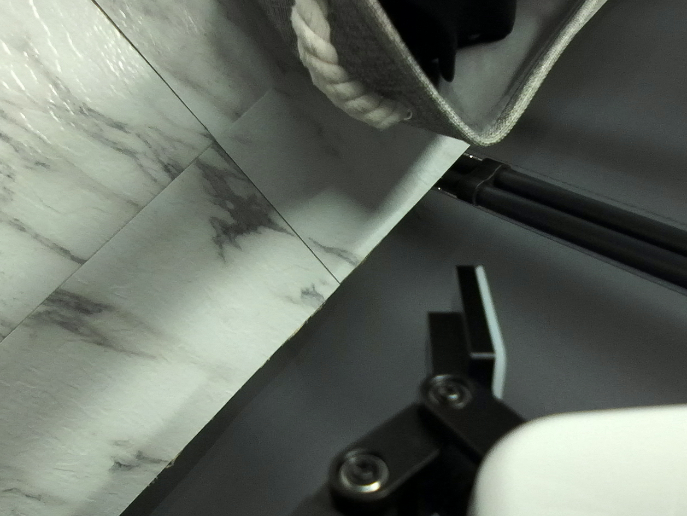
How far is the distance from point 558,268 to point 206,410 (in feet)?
0.914

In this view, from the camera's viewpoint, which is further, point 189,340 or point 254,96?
point 189,340

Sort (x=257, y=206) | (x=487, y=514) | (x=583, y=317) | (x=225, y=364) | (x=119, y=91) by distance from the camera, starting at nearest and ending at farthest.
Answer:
(x=487, y=514), (x=119, y=91), (x=583, y=317), (x=257, y=206), (x=225, y=364)

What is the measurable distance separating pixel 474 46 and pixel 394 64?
0.381 feet

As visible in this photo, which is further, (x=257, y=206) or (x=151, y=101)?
(x=257, y=206)

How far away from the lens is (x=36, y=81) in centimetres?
30.6

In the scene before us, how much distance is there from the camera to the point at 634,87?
0.474 m

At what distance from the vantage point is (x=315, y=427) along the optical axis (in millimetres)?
434

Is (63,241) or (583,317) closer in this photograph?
(63,241)

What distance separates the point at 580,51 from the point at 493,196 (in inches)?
7.37

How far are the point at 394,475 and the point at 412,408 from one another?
0.055 ft

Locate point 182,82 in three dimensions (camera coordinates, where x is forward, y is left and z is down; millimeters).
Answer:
(344, 91, -100)

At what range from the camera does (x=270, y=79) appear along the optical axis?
1.218 feet

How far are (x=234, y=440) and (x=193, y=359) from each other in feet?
0.289

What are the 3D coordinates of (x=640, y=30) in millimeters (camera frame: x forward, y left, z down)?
(505, -269, -206)

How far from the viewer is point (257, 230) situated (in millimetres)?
406

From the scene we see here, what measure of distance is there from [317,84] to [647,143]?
0.291m

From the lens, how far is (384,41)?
0.274 metres

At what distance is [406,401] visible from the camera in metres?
0.407

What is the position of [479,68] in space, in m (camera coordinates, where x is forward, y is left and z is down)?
(0.371, -0.089, -0.123)

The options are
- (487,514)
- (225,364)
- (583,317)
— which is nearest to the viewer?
(487,514)

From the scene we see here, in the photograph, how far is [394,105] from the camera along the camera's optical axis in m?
0.316

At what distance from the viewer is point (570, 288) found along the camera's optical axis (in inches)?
15.20
